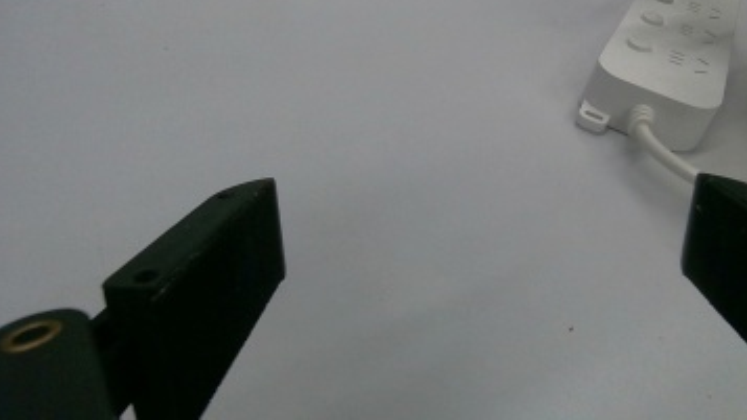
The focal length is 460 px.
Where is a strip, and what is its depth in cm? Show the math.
Location: (668, 55)
Endpoints: (609, 39), (727, 82)
Size in pixels = √((727 − 609)² + (82 − 39)²) = 126 px
True size ≈ 6.6 cm
Depth = focal length × true size / size in pixels = 460 × 6.6 / 126 = 24.1 cm
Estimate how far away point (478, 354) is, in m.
0.162
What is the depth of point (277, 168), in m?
0.215
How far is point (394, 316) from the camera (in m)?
0.169
